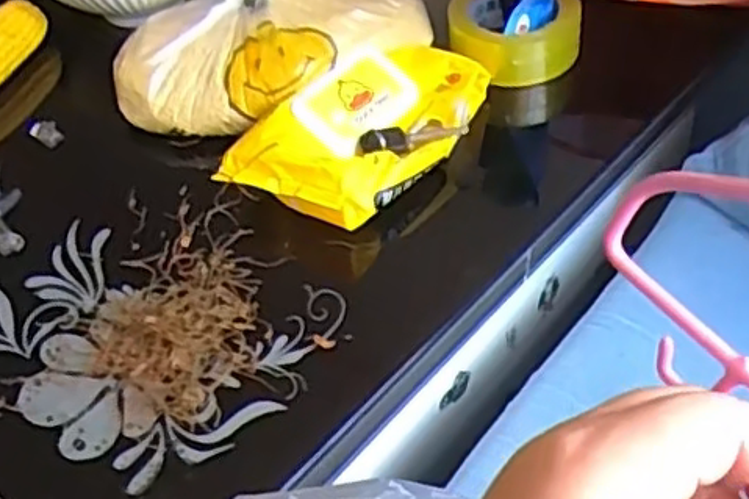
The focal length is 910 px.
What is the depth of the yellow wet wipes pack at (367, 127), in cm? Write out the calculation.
Edge pixels: (213, 178), (489, 74)
Actual size ~ 21.9 cm
Size in the image = sqrt((489 - 213)**2 + (178 - 74)**2) = 295 px
Distance = focal length * actual size / size in the image = 910 * 21.9 / 295 = 67.6 cm
